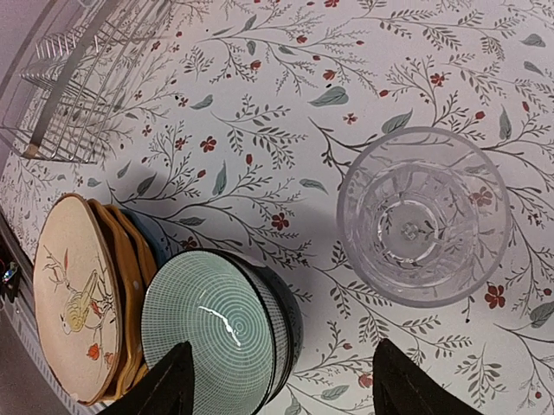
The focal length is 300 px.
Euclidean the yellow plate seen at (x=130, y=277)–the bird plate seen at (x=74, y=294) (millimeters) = 101
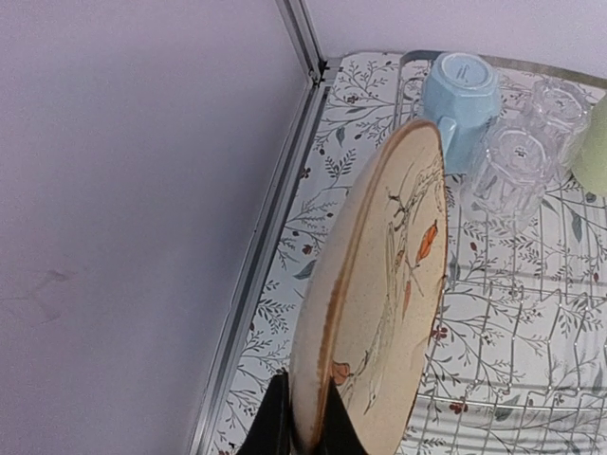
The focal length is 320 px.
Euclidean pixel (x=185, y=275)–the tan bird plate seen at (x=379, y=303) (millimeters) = 234
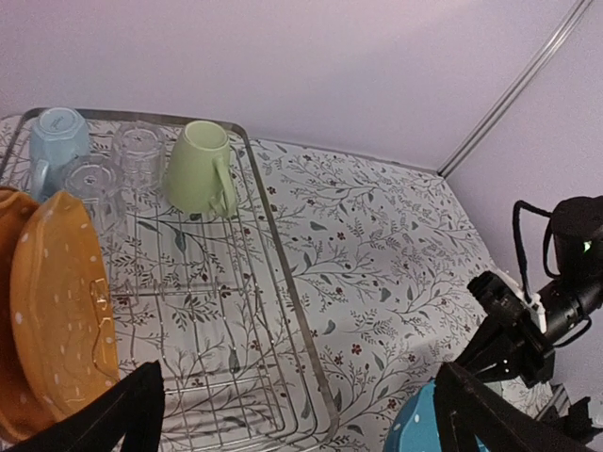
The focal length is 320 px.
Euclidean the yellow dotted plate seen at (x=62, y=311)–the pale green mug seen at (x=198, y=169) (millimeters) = 223
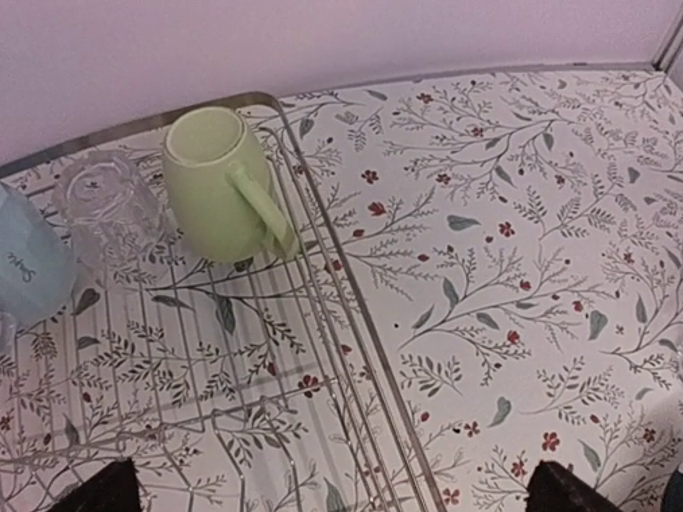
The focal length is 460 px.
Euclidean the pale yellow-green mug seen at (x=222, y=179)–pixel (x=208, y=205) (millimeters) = 24
